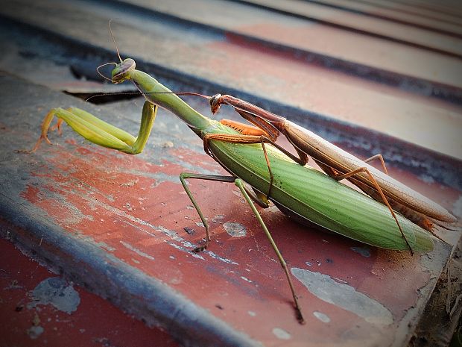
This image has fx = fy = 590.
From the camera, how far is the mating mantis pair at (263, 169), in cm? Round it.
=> Roughly 12 centimetres.
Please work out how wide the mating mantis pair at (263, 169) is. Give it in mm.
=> Around 30 millimetres across.
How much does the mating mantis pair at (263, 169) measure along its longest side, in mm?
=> Maybe 78 millimetres.
